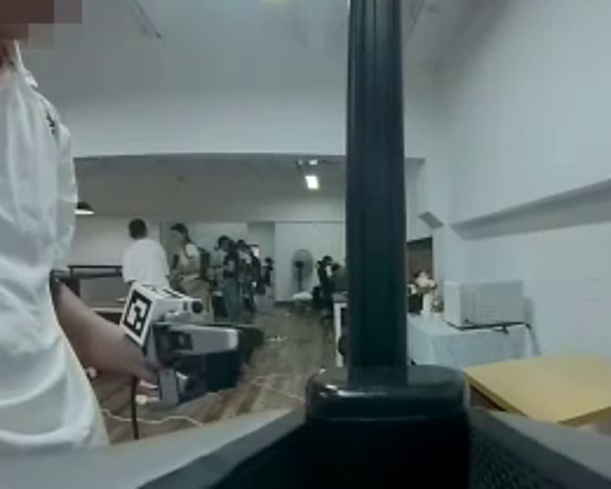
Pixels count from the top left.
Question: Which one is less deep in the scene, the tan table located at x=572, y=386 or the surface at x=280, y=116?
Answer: tan table located at x=572, y=386

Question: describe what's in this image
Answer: An indoor room with white walls and a wood-look floor, with a person in a white shirt close on the left holding a device with a black-and-white marker, a dark vertical post in front, several people in the background, and a white microwave-like box on a covered table to the right.

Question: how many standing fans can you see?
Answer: There is one standing fan, toward the back of the room.

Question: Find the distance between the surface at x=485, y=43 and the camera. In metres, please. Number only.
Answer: 2.17

